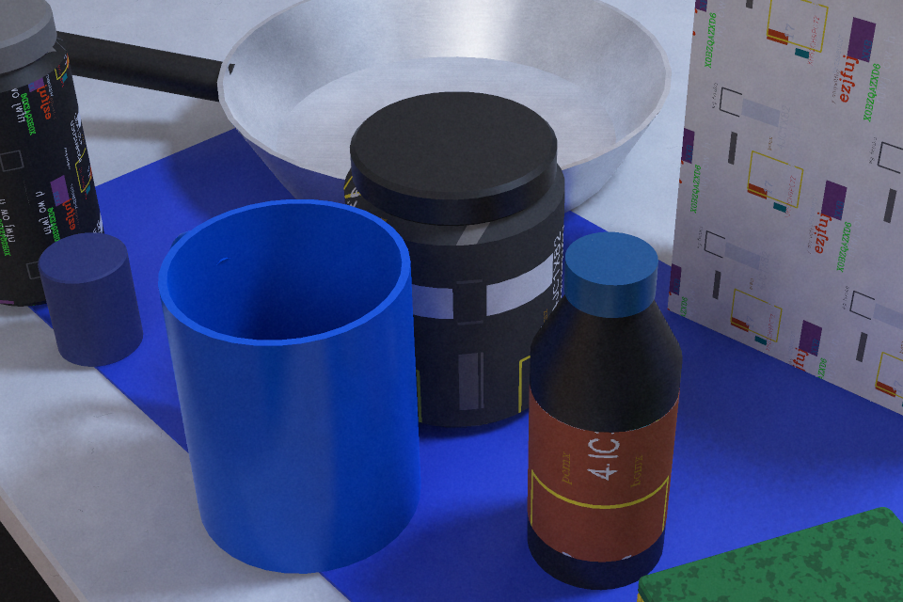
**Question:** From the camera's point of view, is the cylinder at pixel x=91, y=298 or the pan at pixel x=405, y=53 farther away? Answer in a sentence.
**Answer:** I think the pan.

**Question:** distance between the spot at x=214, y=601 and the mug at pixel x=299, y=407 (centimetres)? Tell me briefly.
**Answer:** Close to 9.2 cm.

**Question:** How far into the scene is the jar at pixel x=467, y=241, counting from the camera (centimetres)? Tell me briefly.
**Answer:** 51.8 cm.

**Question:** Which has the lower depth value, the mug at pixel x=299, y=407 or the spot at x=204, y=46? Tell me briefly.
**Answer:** The mug at pixel x=299, y=407, I think.

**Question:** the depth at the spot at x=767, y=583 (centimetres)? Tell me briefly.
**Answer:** Estimated at 46.7 cm.

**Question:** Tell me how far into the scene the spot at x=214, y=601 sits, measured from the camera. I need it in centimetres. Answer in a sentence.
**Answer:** The spot at x=214, y=601 sits about 51.0 cm away.

